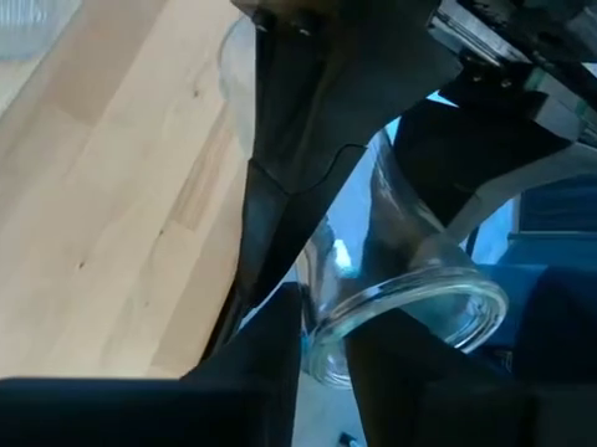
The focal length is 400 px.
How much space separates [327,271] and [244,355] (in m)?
0.037

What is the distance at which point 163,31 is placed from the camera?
38.6cm

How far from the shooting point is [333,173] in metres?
0.089

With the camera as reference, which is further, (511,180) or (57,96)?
(57,96)

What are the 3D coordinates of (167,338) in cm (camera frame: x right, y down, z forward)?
(-12.8, 11.2, 38.4)

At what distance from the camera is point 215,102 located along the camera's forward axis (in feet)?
1.375

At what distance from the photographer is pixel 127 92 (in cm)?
36.5

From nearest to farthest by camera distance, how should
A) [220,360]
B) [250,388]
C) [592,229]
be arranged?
1. [250,388]
2. [220,360]
3. [592,229]

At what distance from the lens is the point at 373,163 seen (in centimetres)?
11.4

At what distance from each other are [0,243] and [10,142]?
81 mm

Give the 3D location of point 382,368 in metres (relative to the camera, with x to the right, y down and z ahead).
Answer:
(0.015, 0.026, 0.074)

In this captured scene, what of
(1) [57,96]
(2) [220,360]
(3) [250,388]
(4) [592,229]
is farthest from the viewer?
(4) [592,229]

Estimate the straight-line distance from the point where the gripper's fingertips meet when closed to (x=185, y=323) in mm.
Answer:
320

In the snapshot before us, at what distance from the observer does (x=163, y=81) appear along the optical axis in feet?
1.265

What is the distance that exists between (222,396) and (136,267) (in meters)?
0.363

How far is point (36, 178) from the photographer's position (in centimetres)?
31.9

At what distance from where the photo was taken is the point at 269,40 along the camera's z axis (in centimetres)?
9.4

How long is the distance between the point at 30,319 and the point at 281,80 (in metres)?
0.328

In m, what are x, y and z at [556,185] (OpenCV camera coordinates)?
(1.402, -0.206, 2.234)

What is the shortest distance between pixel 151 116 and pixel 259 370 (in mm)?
367

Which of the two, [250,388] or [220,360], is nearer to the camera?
[250,388]

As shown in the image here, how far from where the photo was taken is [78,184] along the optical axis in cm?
33.8

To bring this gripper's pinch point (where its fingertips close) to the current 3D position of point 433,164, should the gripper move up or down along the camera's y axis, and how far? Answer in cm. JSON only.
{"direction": "up", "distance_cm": 3.9}

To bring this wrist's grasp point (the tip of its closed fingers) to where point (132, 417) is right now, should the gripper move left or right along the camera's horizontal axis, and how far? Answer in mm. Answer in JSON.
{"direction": "left", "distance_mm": 20}

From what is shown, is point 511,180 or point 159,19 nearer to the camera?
point 511,180

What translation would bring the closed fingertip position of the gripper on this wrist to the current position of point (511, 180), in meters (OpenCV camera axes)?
(0.052, -0.032, 0.002)

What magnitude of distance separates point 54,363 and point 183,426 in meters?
0.361
